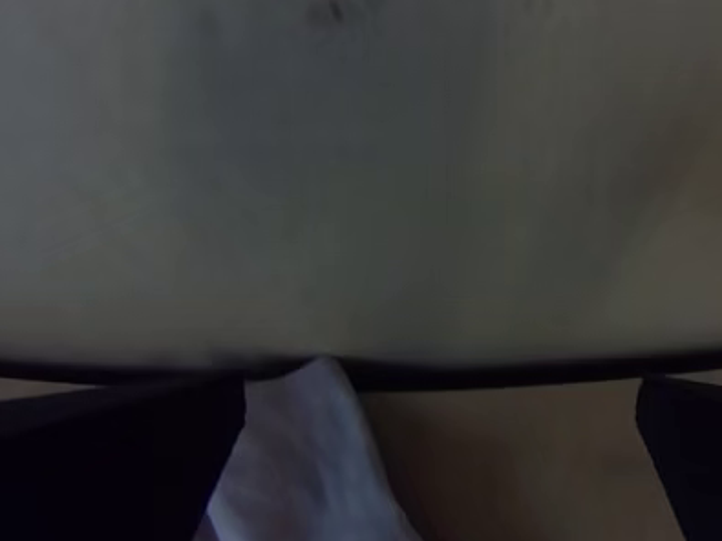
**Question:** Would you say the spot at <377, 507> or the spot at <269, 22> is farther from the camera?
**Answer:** spot at <377, 507>

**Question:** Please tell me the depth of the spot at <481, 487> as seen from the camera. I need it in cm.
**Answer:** 24.9

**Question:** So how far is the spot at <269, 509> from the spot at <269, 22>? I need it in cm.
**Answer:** 19.6

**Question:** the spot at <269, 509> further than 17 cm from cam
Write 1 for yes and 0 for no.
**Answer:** 1

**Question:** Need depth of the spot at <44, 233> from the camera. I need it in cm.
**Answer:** 24.4

